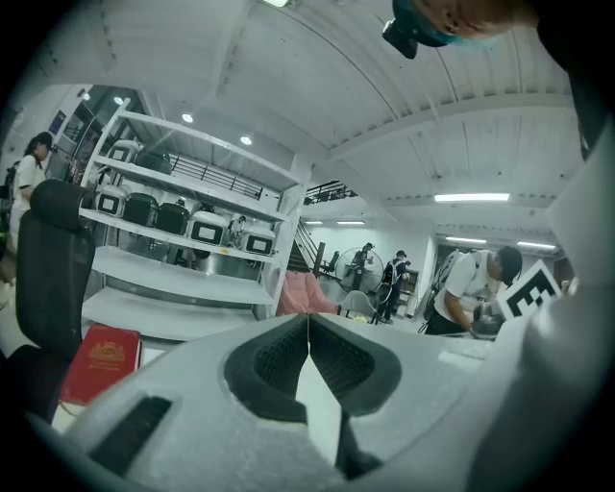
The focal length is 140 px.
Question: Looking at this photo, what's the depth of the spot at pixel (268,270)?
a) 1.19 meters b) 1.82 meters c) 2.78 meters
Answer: b) 1.82 meters

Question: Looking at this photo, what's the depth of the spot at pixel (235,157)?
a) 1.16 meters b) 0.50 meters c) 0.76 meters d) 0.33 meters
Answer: a) 1.16 meters

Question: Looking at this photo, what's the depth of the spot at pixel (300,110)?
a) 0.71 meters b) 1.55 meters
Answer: b) 1.55 meters

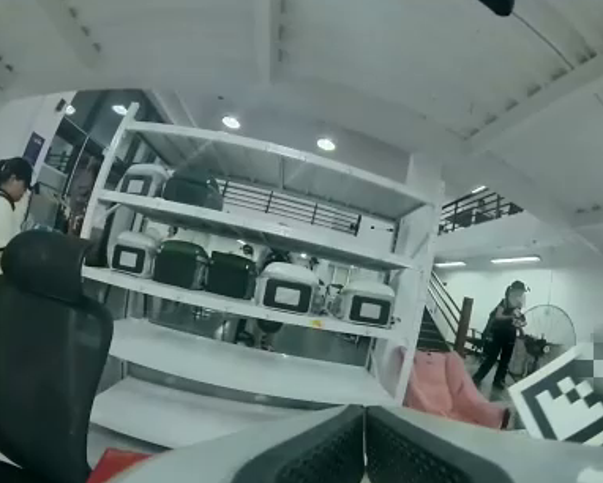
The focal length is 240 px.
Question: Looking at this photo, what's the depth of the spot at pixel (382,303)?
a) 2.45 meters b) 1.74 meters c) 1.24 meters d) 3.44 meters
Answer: c) 1.24 meters

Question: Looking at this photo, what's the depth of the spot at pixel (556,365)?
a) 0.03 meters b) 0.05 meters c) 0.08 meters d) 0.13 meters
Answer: c) 0.08 meters

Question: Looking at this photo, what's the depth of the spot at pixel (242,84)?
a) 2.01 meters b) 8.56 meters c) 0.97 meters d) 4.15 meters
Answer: a) 2.01 meters

